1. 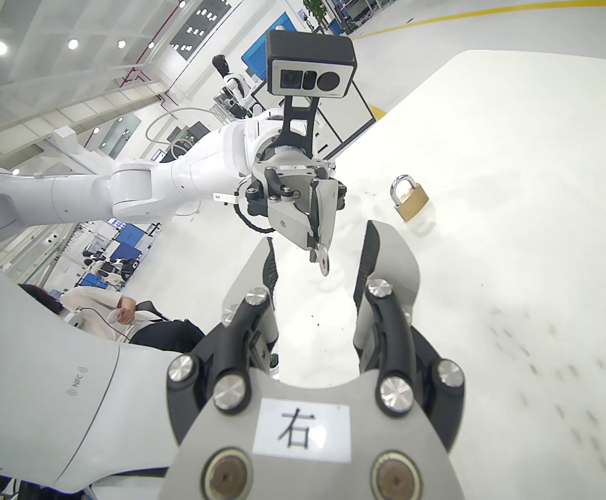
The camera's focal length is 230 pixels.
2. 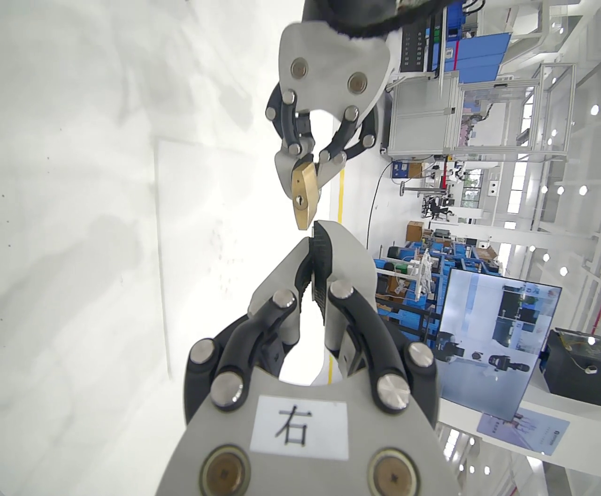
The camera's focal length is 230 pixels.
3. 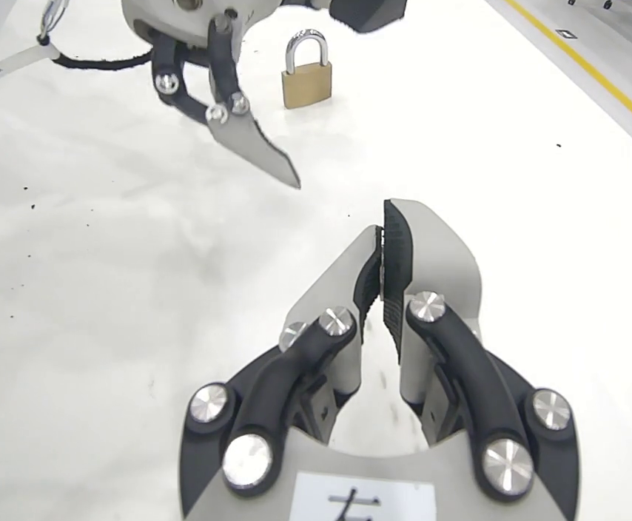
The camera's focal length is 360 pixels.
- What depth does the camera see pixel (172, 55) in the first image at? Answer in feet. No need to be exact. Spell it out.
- seventeen feet
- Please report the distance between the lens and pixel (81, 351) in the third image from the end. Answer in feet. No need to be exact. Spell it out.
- one foot
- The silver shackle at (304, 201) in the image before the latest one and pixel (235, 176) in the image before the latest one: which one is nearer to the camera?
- the silver shackle at (304, 201) in the image before the latest one
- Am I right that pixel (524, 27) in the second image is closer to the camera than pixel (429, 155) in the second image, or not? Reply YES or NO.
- NO
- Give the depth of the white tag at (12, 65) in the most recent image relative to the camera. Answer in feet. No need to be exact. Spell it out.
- one foot
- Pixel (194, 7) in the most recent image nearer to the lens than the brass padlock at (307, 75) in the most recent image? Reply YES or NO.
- YES
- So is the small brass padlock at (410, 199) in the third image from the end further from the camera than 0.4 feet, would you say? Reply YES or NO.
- YES
